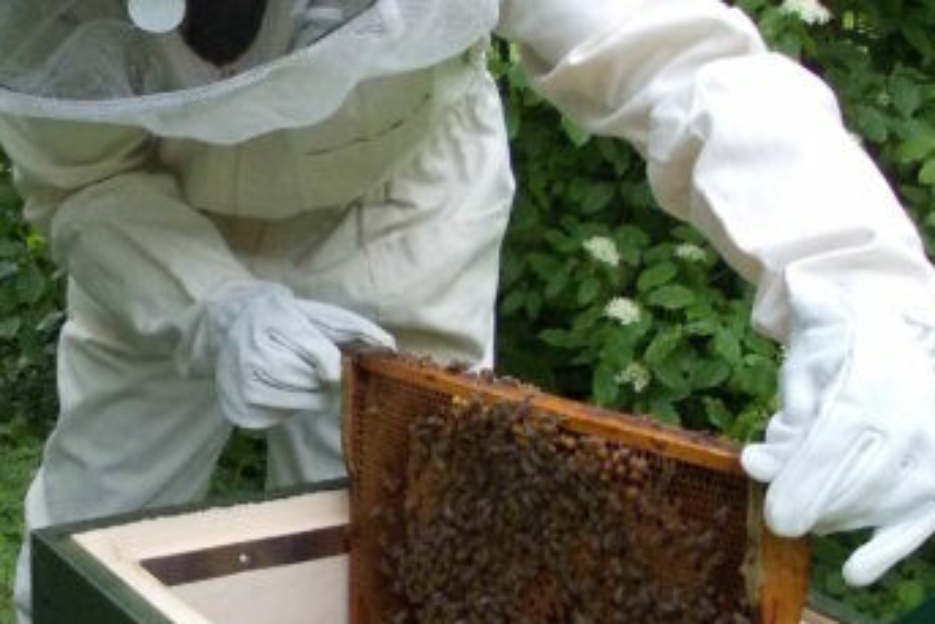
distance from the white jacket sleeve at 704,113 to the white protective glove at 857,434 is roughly 0.4m
